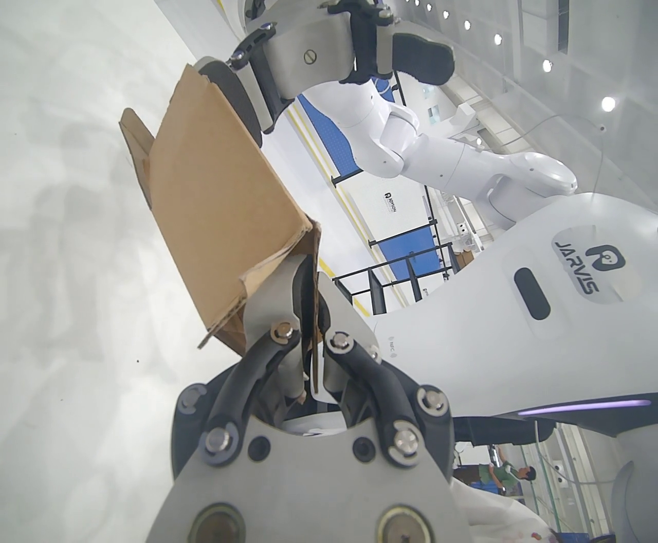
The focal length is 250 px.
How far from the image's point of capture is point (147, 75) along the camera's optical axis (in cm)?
35.5

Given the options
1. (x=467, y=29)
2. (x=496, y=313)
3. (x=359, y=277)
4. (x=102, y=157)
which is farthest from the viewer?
(x=467, y=29)

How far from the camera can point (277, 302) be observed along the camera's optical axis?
0.10 m

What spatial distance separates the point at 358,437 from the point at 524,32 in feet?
19.26

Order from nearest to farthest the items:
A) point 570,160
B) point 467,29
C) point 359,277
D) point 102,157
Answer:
point 102,157 → point 359,277 → point 570,160 → point 467,29

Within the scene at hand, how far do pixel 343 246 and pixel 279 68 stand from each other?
9.496 feet

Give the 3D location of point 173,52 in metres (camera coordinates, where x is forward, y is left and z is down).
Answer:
(0.418, 0.258, -0.409)

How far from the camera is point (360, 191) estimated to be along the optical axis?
11.739 ft

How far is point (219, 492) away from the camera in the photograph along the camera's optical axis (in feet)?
0.16

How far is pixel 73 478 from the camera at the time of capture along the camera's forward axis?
0.567 ft

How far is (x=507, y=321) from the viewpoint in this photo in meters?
0.30

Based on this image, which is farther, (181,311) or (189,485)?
(181,311)

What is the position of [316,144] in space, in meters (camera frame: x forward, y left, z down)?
(3.059, -0.024, -1.646)

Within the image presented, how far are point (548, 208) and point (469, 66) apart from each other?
6652 mm

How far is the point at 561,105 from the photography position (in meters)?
3.33

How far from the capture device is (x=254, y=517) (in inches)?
1.83

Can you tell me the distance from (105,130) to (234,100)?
258 mm

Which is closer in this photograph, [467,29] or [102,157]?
[102,157]

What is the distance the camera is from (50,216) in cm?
21.1

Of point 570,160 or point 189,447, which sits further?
point 570,160

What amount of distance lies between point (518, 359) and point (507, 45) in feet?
19.61

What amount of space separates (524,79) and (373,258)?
3957 mm

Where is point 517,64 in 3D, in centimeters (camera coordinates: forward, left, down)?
(370.1, -338.1, -352.0)
